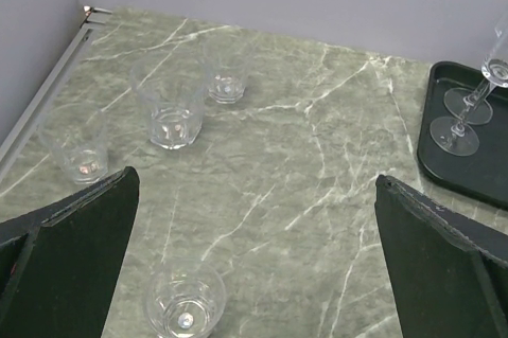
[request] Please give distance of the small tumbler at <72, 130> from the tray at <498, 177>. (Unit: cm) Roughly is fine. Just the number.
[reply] 53
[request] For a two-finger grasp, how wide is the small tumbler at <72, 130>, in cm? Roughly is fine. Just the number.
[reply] 7
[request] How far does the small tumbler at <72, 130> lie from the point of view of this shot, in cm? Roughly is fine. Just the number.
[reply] 49
